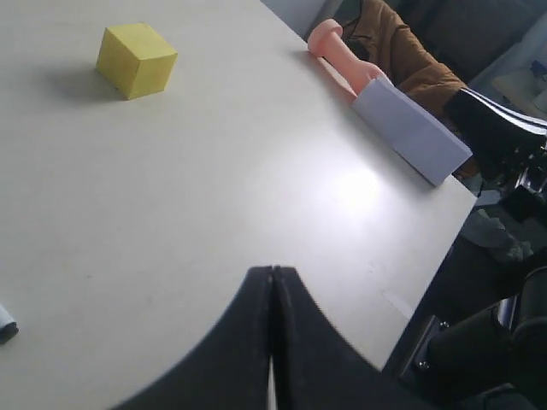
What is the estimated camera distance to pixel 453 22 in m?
1.896

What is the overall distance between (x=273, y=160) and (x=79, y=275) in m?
0.290

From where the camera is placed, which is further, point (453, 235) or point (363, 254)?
point (453, 235)

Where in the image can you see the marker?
(3,324)

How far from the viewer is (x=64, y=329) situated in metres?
0.314

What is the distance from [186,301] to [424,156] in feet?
1.633

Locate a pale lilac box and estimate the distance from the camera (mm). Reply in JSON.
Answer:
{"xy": [411, 128], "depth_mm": 716}

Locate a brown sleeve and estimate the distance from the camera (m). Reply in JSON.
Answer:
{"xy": [400, 53], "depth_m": 1.107}

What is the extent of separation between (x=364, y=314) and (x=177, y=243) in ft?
0.703

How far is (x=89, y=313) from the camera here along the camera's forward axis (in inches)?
12.97

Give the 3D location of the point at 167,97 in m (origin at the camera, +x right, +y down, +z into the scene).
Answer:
(-0.136, -0.115, 0.549)

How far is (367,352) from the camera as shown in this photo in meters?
0.426

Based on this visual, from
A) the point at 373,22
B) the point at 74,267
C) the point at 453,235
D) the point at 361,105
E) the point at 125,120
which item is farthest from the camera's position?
the point at 373,22

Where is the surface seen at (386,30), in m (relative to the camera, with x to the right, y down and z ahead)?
(0.302, -0.410, 1.116)

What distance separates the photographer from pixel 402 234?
0.586 meters

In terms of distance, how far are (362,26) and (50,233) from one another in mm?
1004

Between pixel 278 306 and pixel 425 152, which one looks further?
pixel 425 152

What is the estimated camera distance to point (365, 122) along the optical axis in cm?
75.8

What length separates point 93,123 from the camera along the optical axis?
1.521 ft

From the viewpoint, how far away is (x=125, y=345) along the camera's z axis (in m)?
0.327
